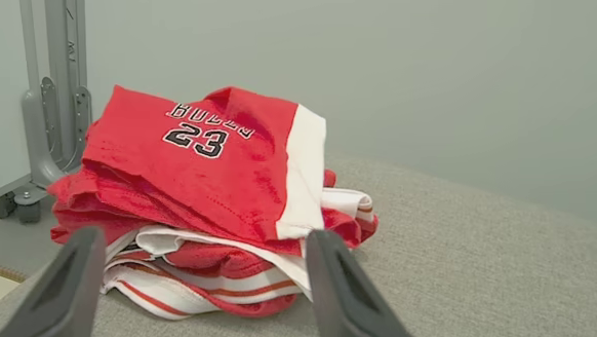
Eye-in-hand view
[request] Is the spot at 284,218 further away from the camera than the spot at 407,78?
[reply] no
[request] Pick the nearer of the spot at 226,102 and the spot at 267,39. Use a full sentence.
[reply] Between the spot at 226,102 and the spot at 267,39, the one more in the foreground is the spot at 226,102.
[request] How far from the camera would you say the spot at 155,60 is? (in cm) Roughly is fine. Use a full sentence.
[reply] The distance between the camera and the spot at 155,60 comes out to 90 centimeters.
